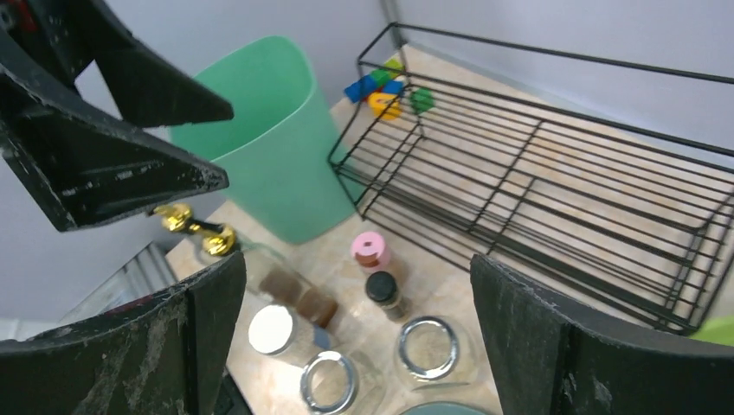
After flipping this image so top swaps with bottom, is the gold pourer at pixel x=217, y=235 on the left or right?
left
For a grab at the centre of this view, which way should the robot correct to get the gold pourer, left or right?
left
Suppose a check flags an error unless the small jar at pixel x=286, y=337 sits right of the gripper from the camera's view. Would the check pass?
no
